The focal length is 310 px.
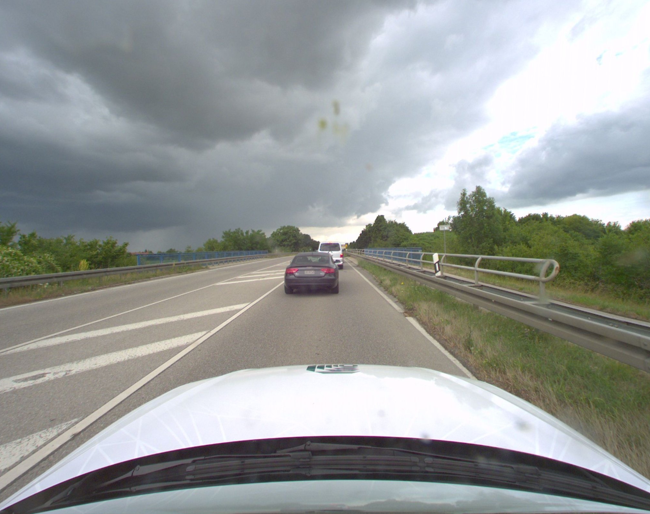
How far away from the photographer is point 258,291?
11.3 metres

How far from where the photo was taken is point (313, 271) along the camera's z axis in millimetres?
9816

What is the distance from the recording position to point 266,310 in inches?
307

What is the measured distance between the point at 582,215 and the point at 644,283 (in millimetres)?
82742

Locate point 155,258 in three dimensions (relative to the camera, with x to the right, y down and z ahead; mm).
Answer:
(-10726, 40, 19907)

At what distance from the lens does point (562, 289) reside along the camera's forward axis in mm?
9889

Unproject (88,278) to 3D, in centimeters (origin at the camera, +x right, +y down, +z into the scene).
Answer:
(-958, 82, 1279)

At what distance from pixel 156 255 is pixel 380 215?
46.2 metres

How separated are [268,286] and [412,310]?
6.99m

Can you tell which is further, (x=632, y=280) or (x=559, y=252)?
(x=559, y=252)

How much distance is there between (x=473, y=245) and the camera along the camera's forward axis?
58.3 feet

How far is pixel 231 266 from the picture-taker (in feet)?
90.9

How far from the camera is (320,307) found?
8.21 m

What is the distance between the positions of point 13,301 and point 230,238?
4125cm

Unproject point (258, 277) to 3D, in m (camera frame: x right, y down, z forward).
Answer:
(-3.54, 1.06, 16.80)

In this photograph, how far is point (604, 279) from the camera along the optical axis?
29.0ft

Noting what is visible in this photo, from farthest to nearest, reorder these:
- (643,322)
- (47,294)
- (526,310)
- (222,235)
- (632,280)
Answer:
(222,235) → (47,294) → (632,280) → (643,322) → (526,310)

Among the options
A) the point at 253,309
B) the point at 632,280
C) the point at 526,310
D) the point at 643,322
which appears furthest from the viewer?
the point at 632,280

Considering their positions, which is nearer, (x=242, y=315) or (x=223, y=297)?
(x=242, y=315)

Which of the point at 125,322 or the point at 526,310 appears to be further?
the point at 125,322

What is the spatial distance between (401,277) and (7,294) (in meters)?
13.1

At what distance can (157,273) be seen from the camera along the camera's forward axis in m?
18.0

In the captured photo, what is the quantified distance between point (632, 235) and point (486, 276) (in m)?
6.02
